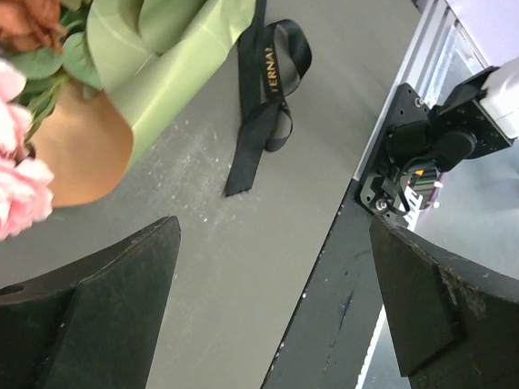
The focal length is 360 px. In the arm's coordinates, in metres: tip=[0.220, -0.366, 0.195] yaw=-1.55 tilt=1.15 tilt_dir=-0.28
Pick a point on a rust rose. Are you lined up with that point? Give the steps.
Rust rose: pixel (21, 7)
Going straight down, the gripper lands at: (158, 235)
Error right in the image ≈ -0.105 m
Error up in the image ≈ 0.118 m
Image right, in the arm's axes = (cos(yaw), sin(yaw)) = (cos(-1.55), sin(-1.55)) = (0.021, -1.000)
Image up, in the arm's axes = (-sin(yaw), cos(yaw)) = (1.000, 0.021)
Move = error right × image right + error up × image up = -0.105 × (0.021, -1.000) + 0.118 × (1.000, 0.021) = (0.116, 0.107) m
Goal = tip + move = (0.220, -0.366) + (0.116, 0.107) = (0.336, -0.259) m
Distance to move = √(0.116² + 0.107²) = 0.158 m
Lined up (within 0.02 m)? 0.158 ≥ 0.02, so no
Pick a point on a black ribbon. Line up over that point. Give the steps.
Black ribbon: pixel (258, 97)
Going straight down, the gripper lands at: (158, 235)
Error right in the image ≈ 0.092 m
Error up in the image ≈ 0.142 m
Image right, in the arm's axes = (cos(yaw), sin(yaw)) = (cos(-1.55), sin(-1.55)) = (0.021, -1.000)
Image up, in the arm's axes = (-sin(yaw), cos(yaw)) = (1.000, 0.021)
Move = error right × image right + error up × image up = 0.092 × (0.021, -1.000) + 0.142 × (1.000, 0.021) = (0.144, -0.089) m
Goal = tip + move = (0.220, -0.366) + (0.144, -0.089) = (0.364, -0.455) m
Distance to move = √(0.144² + (-0.089)²) = 0.169 m
Already lined up (within 0.02 m)? 0.169 ≥ 0.02, so no
